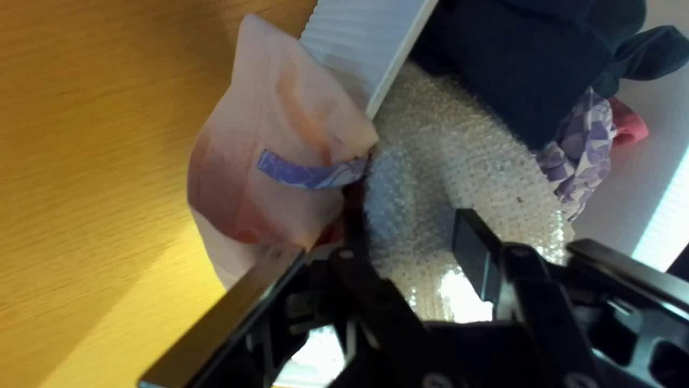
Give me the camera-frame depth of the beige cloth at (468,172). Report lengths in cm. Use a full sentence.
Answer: The depth of the beige cloth at (468,172) is 17.6 cm.
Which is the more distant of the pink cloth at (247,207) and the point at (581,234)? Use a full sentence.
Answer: Looking at the pink cloth at (247,207) and the point at (581,234), the one further back is the point at (581,234).
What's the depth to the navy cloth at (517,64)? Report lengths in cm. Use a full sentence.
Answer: The range from the camera to the navy cloth at (517,64) is 17.5 cm.
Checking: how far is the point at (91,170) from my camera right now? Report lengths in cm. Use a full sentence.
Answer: Measured from the camera, the point at (91,170) is 27.8 cm away.
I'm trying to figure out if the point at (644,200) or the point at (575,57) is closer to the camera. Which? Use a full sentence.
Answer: Of the point at (575,57) and the point at (644,200), the one nearer the lens is the point at (575,57).
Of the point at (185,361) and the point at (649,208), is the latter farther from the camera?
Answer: yes
